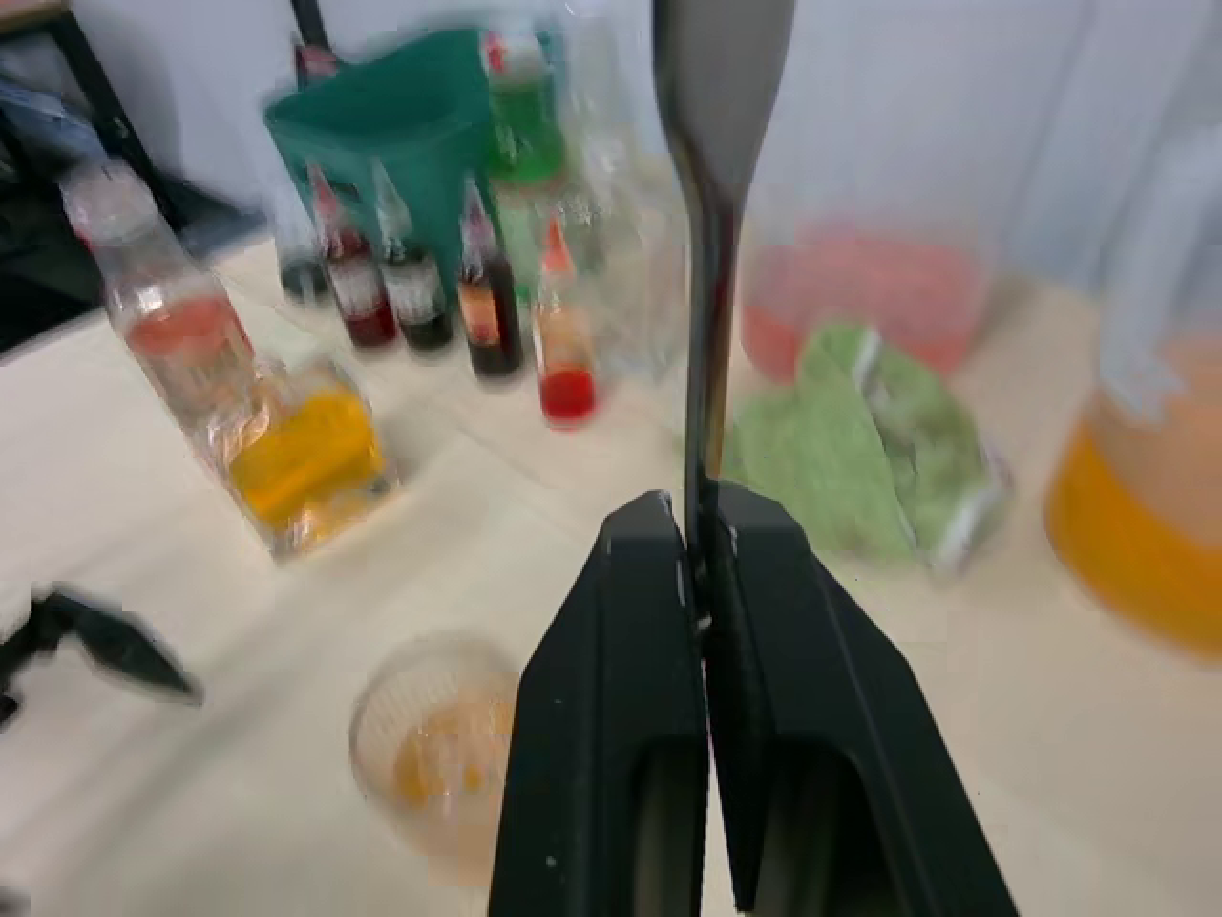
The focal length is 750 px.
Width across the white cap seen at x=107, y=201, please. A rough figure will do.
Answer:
40 mm
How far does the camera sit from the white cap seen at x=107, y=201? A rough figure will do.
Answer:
379 mm
